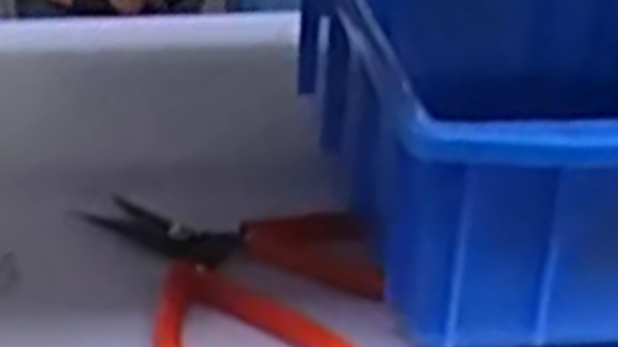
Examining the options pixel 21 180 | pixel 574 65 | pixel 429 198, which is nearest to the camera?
pixel 429 198

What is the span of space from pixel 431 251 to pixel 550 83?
185 mm

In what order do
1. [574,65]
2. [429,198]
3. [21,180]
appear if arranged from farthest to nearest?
[21,180]
[574,65]
[429,198]

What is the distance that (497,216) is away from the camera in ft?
1.06

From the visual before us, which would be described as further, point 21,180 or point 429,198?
point 21,180

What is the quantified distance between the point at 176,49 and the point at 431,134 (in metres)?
0.29

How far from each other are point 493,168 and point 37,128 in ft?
1.07

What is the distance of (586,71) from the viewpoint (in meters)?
0.50

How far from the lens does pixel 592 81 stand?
0.50m

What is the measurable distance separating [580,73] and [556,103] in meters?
0.01

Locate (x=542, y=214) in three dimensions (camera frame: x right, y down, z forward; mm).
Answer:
(55, 10, 327)

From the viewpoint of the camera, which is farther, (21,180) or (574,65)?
(21,180)

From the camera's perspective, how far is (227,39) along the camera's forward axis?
0.58m

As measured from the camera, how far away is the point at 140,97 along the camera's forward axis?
0.59m

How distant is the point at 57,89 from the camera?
59.8cm

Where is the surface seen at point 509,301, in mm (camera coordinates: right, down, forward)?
(49, 31, 337)

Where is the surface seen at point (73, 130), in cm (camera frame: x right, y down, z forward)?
(-10.0, -1.8, 59.9)

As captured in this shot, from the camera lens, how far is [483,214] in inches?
12.69

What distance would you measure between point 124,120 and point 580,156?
1.025ft

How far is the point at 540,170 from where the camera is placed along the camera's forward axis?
31.9cm

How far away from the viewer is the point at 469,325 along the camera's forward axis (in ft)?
1.11

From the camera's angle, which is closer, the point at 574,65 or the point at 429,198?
the point at 429,198

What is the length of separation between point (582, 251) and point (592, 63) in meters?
0.18
